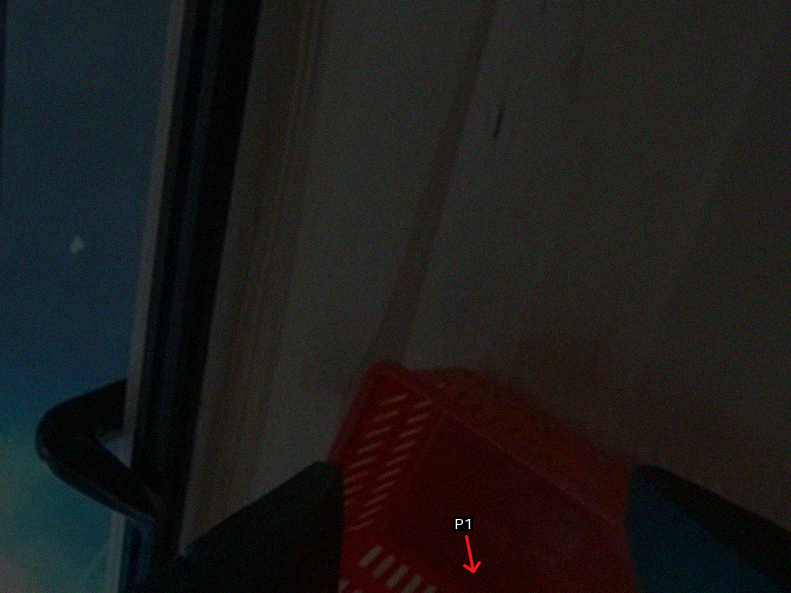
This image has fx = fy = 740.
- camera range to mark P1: 30 centimeters
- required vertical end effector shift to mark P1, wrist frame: Down 13 centimeters
